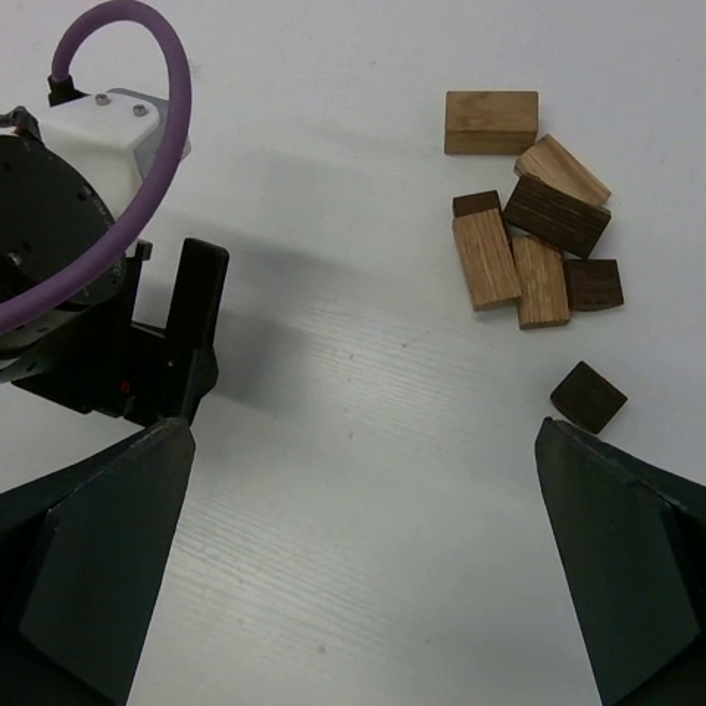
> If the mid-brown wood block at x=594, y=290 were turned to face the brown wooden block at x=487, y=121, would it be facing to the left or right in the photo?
Left
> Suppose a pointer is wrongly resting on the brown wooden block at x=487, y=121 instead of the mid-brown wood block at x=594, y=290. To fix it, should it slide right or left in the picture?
Right
